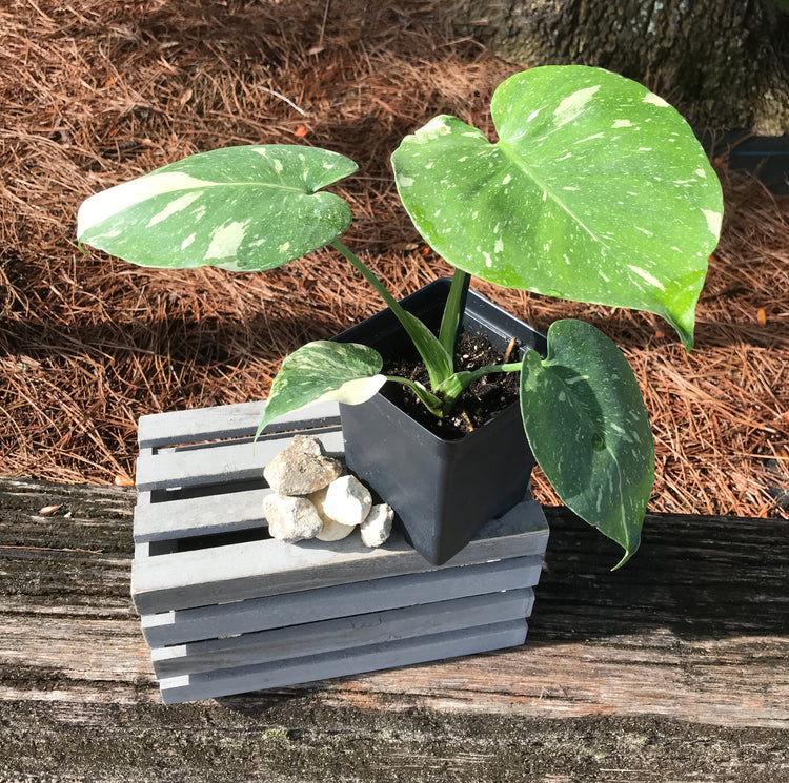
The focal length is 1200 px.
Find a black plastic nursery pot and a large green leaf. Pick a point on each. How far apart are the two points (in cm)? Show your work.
Black plastic nursery pot: at (429, 459), depth ≈ 51.7 cm
Large green leaf: at (569, 192), depth ≈ 47.3 cm
Difference across the image ≈ 12.1 cm
Depth difference = 51.7 − 47.3 = 4.4 cm
Total distance = √(difference across the image² + depth difference²) = √(12.1² + 4.4²) = 12.9 cm
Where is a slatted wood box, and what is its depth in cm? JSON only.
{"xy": [302, 585], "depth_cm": 57.1}
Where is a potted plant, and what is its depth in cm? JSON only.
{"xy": [493, 224], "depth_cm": 46.3}
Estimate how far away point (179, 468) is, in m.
0.611
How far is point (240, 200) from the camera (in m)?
0.501
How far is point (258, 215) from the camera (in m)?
0.492
